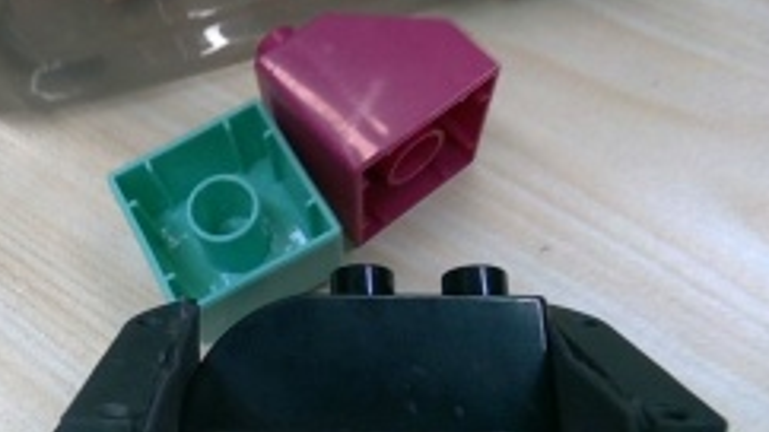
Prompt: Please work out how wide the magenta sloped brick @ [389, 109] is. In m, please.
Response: 0.035

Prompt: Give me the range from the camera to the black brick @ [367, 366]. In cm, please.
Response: 8.0

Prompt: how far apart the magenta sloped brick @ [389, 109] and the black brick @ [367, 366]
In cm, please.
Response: 5.4

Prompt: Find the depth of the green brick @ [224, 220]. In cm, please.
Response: 13.0

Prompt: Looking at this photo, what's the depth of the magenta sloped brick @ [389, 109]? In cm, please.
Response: 11.5

